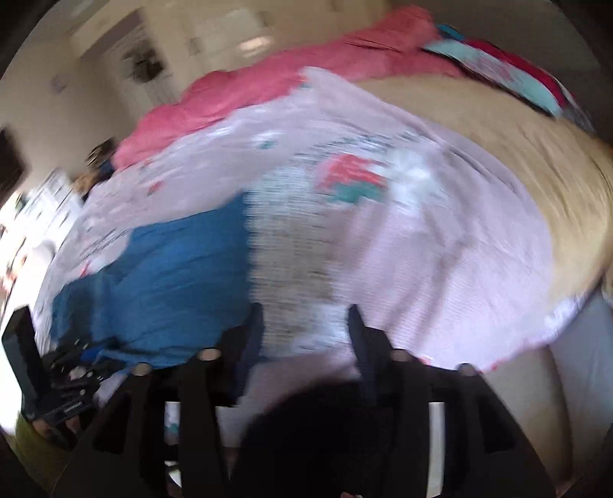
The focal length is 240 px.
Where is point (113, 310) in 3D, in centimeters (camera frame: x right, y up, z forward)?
(-25.7, -7.8, 23.2)

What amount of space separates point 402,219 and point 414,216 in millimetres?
15

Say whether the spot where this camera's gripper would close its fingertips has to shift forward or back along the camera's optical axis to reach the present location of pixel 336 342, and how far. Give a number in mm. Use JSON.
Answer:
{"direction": "forward", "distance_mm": 37}

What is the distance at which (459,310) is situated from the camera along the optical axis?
150 millimetres

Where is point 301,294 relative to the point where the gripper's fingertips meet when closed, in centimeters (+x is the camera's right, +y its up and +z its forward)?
(-0.4, 0.3, 5.7)

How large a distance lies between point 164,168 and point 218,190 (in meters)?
0.338

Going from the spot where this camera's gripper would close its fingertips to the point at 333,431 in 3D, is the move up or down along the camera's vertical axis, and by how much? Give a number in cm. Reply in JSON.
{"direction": "down", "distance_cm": 8.7}

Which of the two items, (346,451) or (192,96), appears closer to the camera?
(346,451)

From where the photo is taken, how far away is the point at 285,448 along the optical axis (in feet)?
0.415

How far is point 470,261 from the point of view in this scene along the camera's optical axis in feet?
0.530

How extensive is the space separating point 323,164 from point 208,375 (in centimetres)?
27.3

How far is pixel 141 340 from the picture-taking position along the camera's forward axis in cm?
19.3

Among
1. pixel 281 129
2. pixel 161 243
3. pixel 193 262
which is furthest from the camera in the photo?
pixel 281 129

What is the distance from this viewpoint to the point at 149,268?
0.263 meters

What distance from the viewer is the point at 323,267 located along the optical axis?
7.70 inches

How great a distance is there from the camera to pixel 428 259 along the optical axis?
0.177 m

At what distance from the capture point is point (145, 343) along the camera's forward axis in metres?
0.190

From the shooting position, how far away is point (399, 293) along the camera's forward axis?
16.9 centimetres

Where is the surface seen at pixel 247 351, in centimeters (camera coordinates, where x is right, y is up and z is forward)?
(-2.2, -3.8, 8.3)

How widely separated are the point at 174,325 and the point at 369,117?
44.6 cm

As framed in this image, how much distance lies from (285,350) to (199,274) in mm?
126

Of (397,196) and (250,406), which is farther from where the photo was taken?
(397,196)

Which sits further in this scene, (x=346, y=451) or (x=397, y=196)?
(x=397, y=196)

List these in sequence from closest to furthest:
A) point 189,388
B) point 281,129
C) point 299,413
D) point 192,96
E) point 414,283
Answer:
1. point 189,388
2. point 299,413
3. point 414,283
4. point 281,129
5. point 192,96

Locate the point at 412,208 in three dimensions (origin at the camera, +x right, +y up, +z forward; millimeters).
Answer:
(108, 44, 215)

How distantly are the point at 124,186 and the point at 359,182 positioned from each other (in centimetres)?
75.7

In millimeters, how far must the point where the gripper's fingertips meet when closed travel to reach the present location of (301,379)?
71
